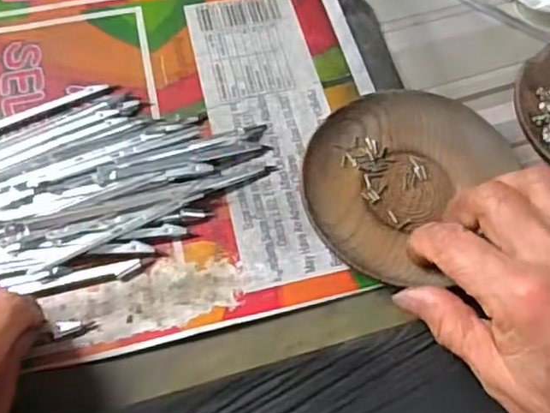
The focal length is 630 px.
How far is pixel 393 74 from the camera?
390 millimetres

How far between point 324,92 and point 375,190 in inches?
2.99

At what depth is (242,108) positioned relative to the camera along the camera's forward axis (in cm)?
37.4

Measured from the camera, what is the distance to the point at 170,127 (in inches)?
13.98

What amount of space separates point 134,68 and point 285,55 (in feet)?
0.309

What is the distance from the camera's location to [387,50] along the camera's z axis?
39.8cm

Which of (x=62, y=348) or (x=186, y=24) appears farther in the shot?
(x=186, y=24)

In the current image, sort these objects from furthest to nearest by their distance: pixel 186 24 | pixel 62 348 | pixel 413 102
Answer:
pixel 186 24 → pixel 413 102 → pixel 62 348

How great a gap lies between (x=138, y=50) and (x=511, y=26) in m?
0.246

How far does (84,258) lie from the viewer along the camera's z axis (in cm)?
32.2

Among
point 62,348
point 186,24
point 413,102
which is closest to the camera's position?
point 62,348

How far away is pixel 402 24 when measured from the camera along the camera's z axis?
0.411 m

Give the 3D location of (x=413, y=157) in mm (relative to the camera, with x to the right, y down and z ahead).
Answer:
(78, -29, 351)

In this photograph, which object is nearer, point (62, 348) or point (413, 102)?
point (62, 348)

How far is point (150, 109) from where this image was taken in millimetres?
371

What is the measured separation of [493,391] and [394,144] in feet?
0.468

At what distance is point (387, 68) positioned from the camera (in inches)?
15.37

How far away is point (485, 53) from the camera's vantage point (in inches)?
15.54

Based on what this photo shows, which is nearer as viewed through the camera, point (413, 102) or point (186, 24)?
point (413, 102)

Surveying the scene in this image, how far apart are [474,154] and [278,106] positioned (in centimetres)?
11.6

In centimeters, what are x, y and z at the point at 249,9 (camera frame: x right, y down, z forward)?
(-1.7, -13.3, 41.2)

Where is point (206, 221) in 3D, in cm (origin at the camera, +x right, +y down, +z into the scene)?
(-3.5, 0.6, 33.7)

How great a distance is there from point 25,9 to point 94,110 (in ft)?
0.347
